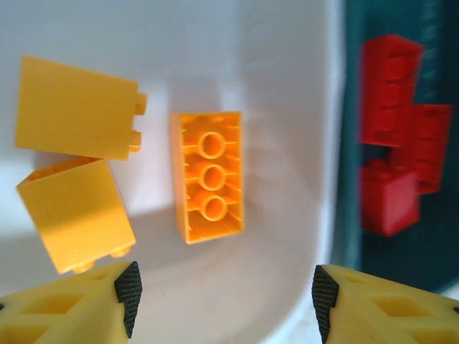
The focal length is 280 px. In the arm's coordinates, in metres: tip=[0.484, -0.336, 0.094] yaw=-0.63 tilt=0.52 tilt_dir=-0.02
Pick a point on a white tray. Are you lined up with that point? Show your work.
White tray: at (272, 86)
Where the gripper would land: (179, 224)
Error right in the image ~ 0.042 m
Error up in the image ~ 0.069 m
Image right, in the arm's axes = (cos(yaw), sin(yaw)) = (cos(-0.63), sin(-0.63)) = (0.808, -0.589)
Image up, in the arm's axes = (-sin(yaw), cos(yaw)) = (0.589, 0.808)
Move = error right * image right + error up * image up = 0.042 * (0.808, -0.589) + 0.069 * (0.589, 0.808) = (0.075, 0.031) m
Target = tip + move = (0.484, -0.336) + (0.075, 0.031) = (0.559, -0.305) m
Length of the move = sqrt(0.075**2 + 0.031**2) = 0.081 m
Lined up (within 0.02 m)? 0.081 >= 0.02, so no
